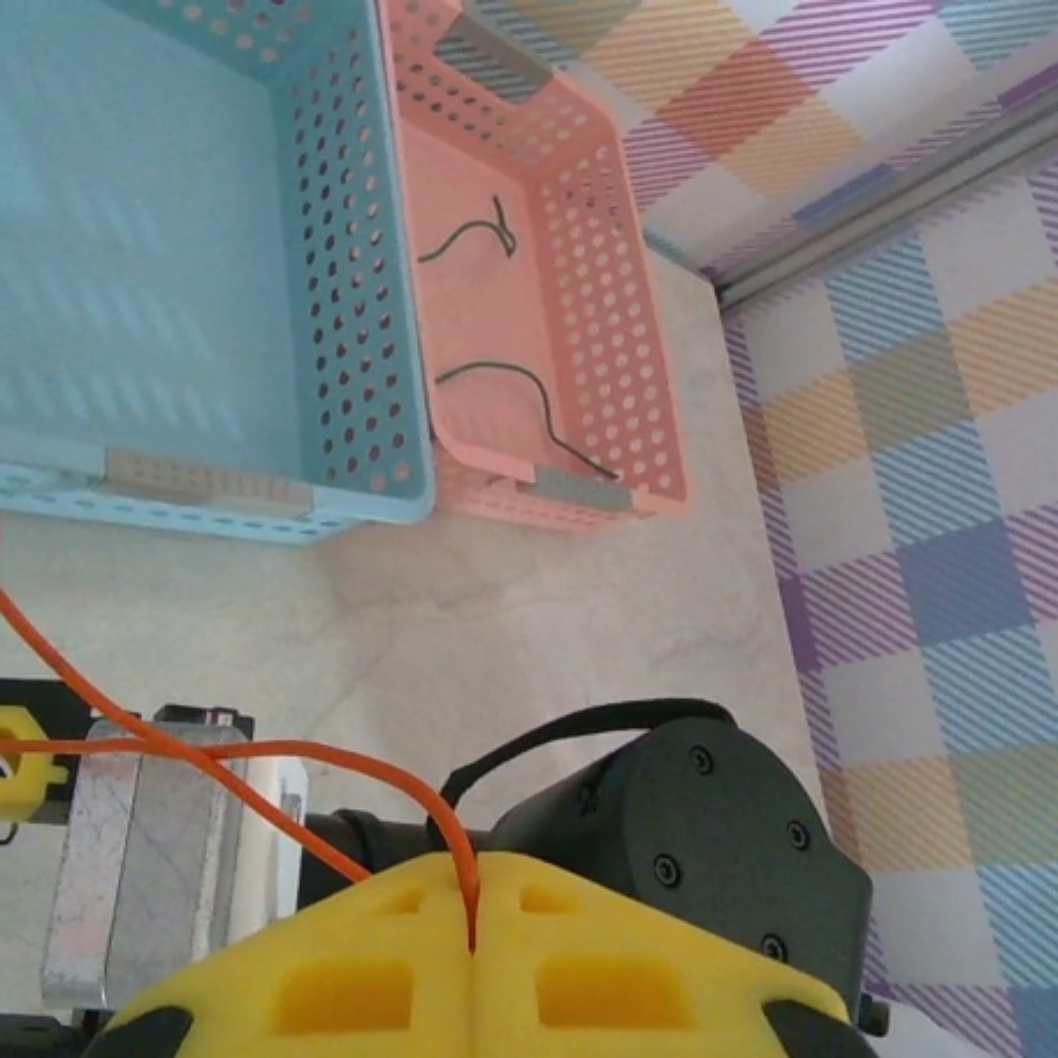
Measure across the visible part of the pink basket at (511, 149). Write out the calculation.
Real size ≈ 29.4 cm
Edge pixels: (512, 45), (567, 527)
Size in pixels = √((567 − 512)² + (527 − 45)²) = 485 px
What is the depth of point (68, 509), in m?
0.346
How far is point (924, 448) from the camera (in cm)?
77.2
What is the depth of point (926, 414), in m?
0.773
